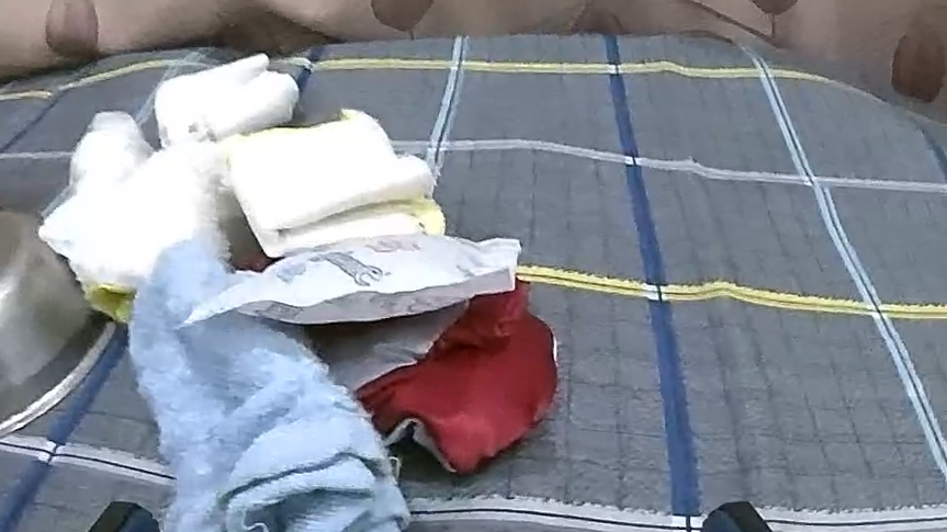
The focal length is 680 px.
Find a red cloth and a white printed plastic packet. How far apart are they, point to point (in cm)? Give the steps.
Red cloth: at (478, 391), depth ≈ 19.1 cm
White printed plastic packet: at (351, 281), depth ≈ 16.2 cm
Gap across the image ≈ 4.4 cm
Depth gap = 19.1 - 16.2 = 2.9 cm
Straight-line distance = sqrt(gap across the image^2 + depth gap^2) = sqrt(4.4^2 + 2.9^2) = 5.3 cm
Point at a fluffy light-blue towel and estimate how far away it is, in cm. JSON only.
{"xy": [290, 504], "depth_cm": 15.0}
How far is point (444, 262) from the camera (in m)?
0.174
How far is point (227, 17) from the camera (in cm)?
45.8
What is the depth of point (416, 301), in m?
0.164
